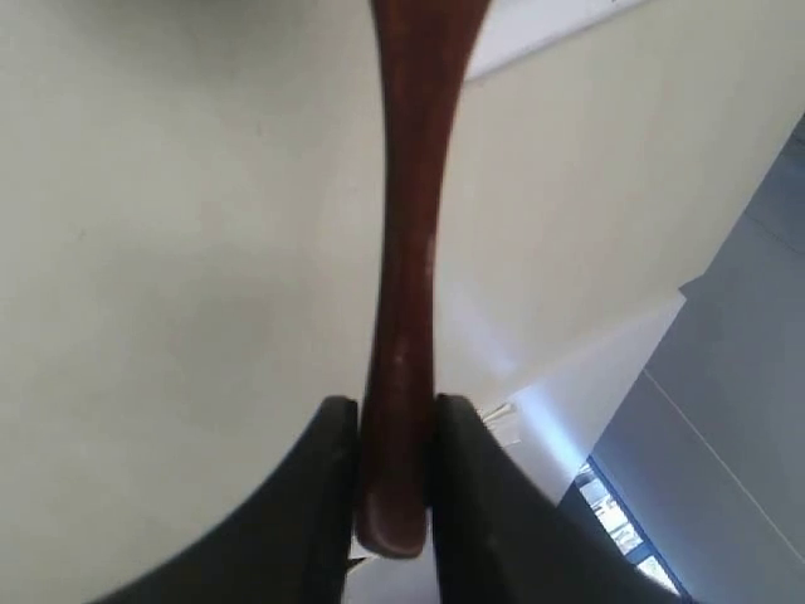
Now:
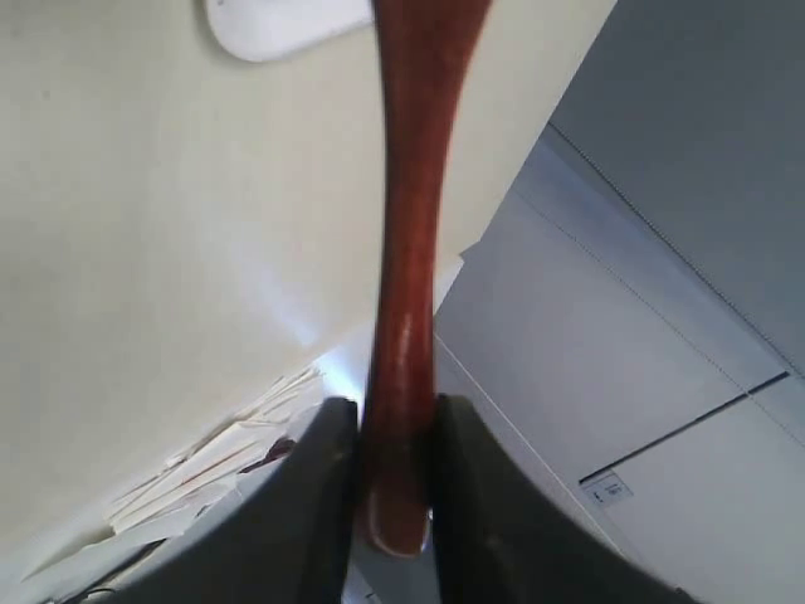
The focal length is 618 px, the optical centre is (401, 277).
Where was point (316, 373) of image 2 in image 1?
[513, 408]
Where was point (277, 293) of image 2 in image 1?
[473, 322]
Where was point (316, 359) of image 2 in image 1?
[514, 393]
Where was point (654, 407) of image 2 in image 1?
out of view
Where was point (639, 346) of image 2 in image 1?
out of view
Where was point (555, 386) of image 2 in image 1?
[803, 450]
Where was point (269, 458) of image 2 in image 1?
hidden
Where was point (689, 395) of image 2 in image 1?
out of view
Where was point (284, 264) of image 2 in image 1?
[481, 292]
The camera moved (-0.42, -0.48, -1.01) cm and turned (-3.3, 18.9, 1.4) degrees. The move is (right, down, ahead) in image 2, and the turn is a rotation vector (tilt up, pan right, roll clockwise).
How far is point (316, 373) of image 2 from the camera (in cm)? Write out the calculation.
Same point in image 1: (513, 408)
Lens distortion: small
Corrected for the turn = (513, 408) rotated by (3.3, -18.9, -1.4) degrees = (310, 370)
Disparity in x = 310 − 316 = -6 px, too small to triangulate
Depth ≈ 65.9 cm
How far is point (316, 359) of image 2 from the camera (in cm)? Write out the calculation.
Same point in image 1: (514, 393)
Lens distortion: small
Corrected for the turn = (514, 393) rotated by (3.3, -18.9, -1.4) degrees = (310, 355)
Disparity in x = 310 − 316 = -6 px, too small to triangulate
Depth ≈ 62.2 cm
